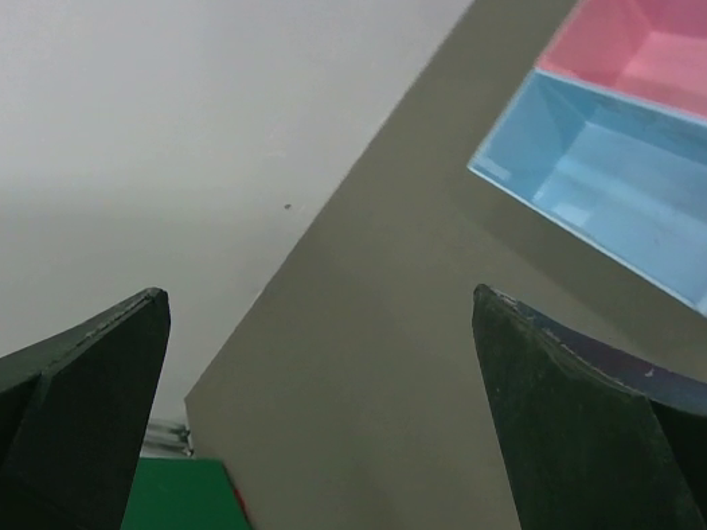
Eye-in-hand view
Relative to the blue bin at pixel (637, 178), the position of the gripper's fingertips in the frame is lower.
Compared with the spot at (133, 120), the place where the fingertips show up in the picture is lower.
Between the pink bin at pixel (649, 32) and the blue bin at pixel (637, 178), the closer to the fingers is the blue bin.
